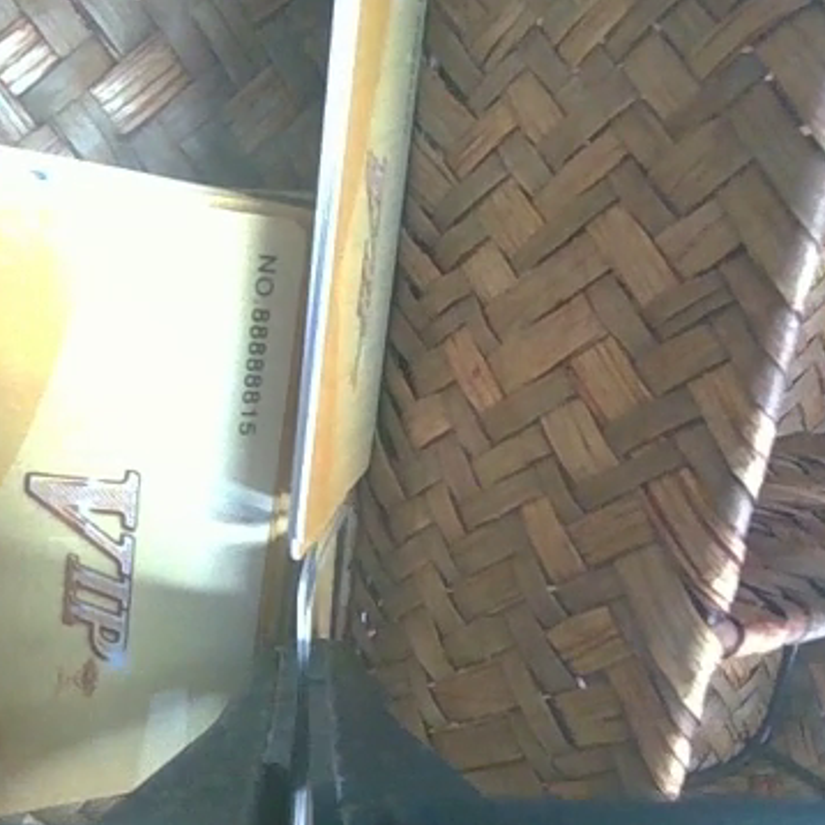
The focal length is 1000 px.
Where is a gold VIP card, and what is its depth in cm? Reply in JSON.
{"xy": [88, 282], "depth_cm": 12.7}
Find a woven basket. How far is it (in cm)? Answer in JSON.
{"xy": [720, 591], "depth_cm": 12.0}
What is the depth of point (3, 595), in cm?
13.5
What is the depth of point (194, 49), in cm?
14.4
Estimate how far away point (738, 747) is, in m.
0.28
